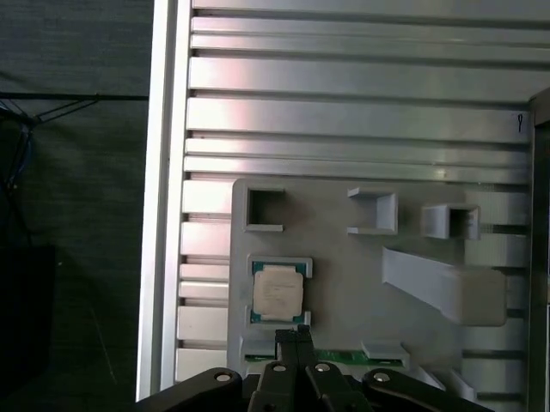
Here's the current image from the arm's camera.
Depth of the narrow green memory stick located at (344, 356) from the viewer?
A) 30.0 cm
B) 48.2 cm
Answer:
A)
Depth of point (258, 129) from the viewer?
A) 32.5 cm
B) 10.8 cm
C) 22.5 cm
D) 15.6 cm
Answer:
A)
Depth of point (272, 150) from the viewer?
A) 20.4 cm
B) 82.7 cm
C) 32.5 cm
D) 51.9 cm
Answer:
C)
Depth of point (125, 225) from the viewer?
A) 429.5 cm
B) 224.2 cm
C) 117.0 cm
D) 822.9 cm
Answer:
C)
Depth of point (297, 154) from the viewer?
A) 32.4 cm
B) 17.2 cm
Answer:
A)
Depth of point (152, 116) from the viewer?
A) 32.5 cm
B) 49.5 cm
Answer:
A)
